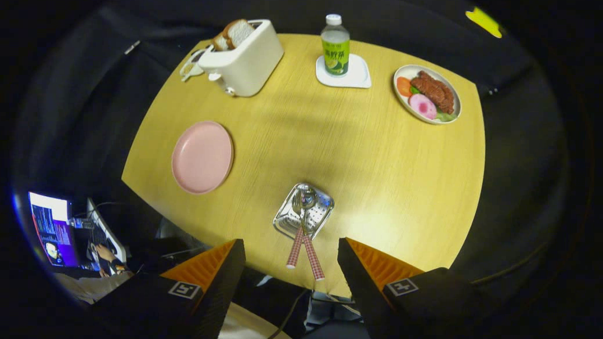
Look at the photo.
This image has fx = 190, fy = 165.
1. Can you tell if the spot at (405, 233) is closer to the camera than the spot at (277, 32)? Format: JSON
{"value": true}
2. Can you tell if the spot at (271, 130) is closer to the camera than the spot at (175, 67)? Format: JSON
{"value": true}
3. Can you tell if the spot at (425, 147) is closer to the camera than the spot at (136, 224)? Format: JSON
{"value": true}
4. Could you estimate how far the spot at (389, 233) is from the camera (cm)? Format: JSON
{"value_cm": 34.5}
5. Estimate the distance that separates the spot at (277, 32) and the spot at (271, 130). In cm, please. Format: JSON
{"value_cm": 48.9}
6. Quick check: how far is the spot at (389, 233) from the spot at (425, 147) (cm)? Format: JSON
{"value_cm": 23.1}
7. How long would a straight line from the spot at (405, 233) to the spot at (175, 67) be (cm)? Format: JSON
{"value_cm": 138.1}
